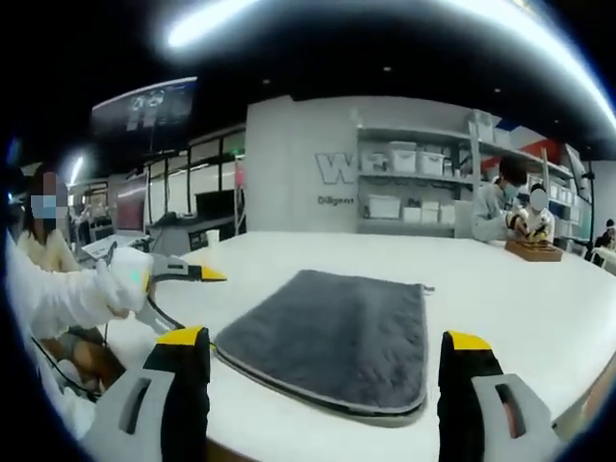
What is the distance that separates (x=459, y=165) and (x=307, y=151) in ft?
7.477

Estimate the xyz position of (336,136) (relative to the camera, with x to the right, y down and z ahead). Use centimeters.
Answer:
(23.5, -150.5, 266.3)

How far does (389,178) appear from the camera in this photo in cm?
264.2

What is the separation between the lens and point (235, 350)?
25.9 cm

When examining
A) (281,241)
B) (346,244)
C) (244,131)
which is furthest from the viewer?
(244,131)

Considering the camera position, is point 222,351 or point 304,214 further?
point 304,214

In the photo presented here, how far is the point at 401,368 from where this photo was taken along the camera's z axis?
21.4 centimetres

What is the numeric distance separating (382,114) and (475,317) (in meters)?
2.997

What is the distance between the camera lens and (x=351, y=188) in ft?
9.130

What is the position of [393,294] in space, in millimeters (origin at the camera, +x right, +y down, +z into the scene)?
(163, 120, 422)

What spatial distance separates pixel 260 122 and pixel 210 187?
185.4 centimetres

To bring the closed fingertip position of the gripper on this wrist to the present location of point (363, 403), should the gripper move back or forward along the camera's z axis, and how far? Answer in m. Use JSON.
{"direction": "forward", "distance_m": 0.038}

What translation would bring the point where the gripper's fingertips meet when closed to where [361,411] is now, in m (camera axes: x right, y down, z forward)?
(0.033, 0.129, 0.030)

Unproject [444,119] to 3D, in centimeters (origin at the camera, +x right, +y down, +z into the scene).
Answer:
(188.0, -182.9, 225.8)

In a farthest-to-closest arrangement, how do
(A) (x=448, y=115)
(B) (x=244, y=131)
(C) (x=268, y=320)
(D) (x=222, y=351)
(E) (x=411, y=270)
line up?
(B) (x=244, y=131)
(A) (x=448, y=115)
(E) (x=411, y=270)
(C) (x=268, y=320)
(D) (x=222, y=351)

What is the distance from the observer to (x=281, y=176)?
2.786 m

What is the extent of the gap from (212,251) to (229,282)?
0.416 meters

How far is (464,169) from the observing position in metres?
2.237

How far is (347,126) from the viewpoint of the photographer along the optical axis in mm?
2602

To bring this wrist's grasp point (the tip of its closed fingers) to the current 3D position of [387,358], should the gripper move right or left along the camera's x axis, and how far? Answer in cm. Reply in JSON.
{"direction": "right", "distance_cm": 8.1}

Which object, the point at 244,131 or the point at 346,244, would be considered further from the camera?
the point at 244,131

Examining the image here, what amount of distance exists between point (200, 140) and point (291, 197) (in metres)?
2.621

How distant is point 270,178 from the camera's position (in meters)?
2.799

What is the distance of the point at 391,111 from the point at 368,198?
4.787 ft

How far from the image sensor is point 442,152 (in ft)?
7.799

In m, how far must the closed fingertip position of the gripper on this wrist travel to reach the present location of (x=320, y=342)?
0.193

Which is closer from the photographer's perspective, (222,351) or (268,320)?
(222,351)
